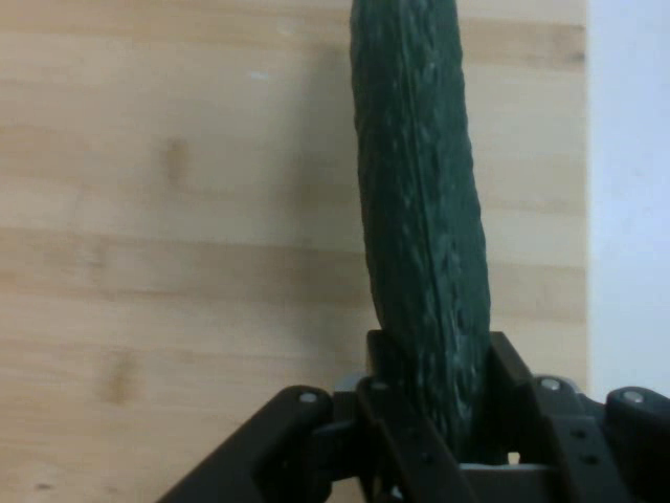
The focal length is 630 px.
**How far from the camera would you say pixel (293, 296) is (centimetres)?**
24.2 centimetres.

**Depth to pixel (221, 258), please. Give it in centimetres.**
24.4 centimetres.

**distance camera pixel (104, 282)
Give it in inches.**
9.6 inches.

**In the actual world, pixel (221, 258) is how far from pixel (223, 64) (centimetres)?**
8.0 centimetres.

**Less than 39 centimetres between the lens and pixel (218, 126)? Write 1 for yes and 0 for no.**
1

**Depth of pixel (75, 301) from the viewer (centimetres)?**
24.2 centimetres.

